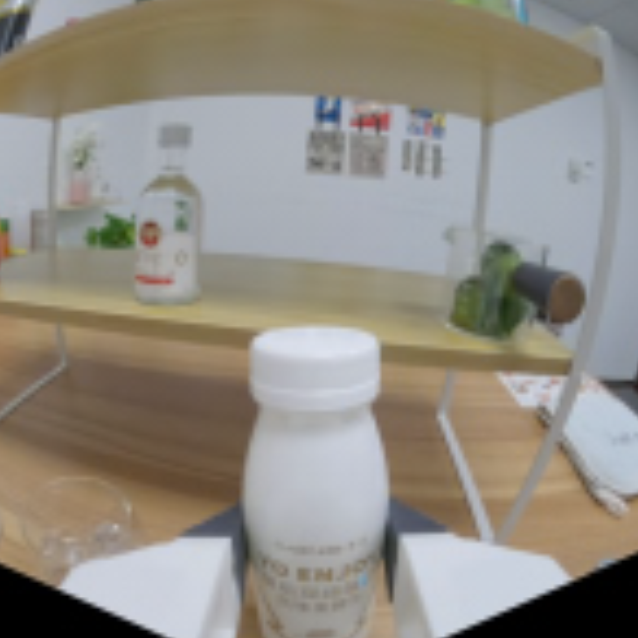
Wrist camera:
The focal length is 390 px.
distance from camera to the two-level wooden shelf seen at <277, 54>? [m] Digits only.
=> 0.204
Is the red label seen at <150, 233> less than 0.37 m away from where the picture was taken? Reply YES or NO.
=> YES
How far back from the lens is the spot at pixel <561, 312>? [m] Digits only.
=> 0.128
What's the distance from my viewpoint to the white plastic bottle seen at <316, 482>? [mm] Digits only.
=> 92
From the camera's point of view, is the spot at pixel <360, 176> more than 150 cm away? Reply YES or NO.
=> YES
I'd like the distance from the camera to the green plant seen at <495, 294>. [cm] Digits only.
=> 18.0
